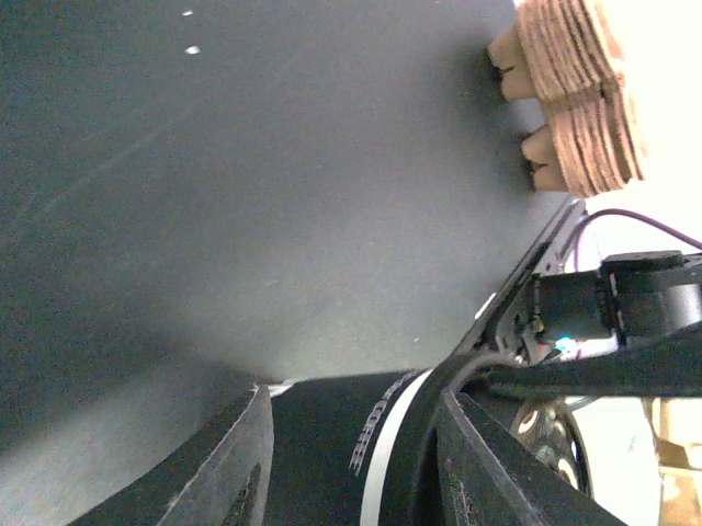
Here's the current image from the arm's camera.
distance the spot at pixel 3,115 and the spot at pixel 346,93
(a) 8.4cm
(b) 17.8cm
Answer:
b
distance camera the spot at pixel 3,115
(a) 7.7cm
(b) 13.6cm
Answer:
b
How much distance lies between the spot at pixel 572,56 and the spot at pixel 485,83, point to point?
(a) 8.0cm
(b) 17.2cm
Answer:
a
Which is nearer in depth, the spot at pixel 305,260 or the spot at pixel 166,113?
(a) the spot at pixel 166,113
(b) the spot at pixel 305,260
Answer:
a
For this image, determine the depth of the spot at pixel 19,256.
(a) 13.4cm
(b) 21.7cm
Answer:
a
